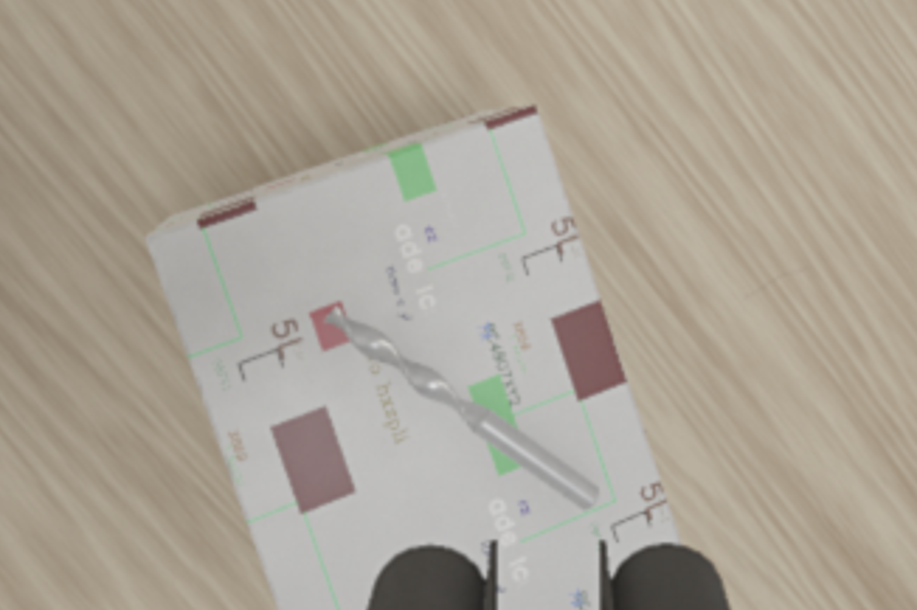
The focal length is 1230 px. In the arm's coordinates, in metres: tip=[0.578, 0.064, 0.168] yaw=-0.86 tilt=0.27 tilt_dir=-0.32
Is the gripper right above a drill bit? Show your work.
Drill bit: at (471, 414)
Going straight down, the gripper lands at: (416, 391)
Offset right in the picture ≈ 0.011 m
Offset up in the picture ≈ -0.004 m
Picture right, in the arm's axes = (cos(yaw), sin(yaw)) = (cos(-0.86), sin(-0.86)) = (0.652, -0.758)
Picture up, in the arm's axes = (-sin(yaw), cos(yaw)) = (0.758, 0.652)
Move = offset right × picture right + offset up × picture up = 0.011 × (0.652, -0.758) + (-0.004) × (0.758, 0.652) = (0.004, -0.011) m
New position = tip + move = (0.578, 0.064) + (0.004, -0.011) = (0.582, 0.053) m
Distance to move = √(0.004² + (-0.011)²) = 0.012 m
Lined up (within 0.02 m)? 0.012 < 0.02, so yes
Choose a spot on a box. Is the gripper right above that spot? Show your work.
Box: at (358, 428)
Going straight down, the gripper lands at: (416, 391)
Offset right in the picture ≈ -0.012 m
Offset up in the picture ≈ -0.007 m
Picture right, in the arm's axes = (cos(yaw), sin(yaw)) = (cos(-0.86), sin(-0.86)) = (0.652, -0.758)
Picture up, in the arm's axes = (-sin(yaw), cos(yaw)) = (0.758, 0.652)
Move = offset right × picture right + offset up × picture up = -0.012 × (0.652, -0.758) + (-0.007) × (0.758, 0.652) = (-0.013, 0.005) m
New position = tip + move = (0.578, 0.064) + (-0.013, 0.005) = (0.565, 0.069) m
Distance to move = √((-0.013)² + 0.005²) = 0.014 m
Lined up (within 0.02 m)? 0.014 < 0.02, so yes
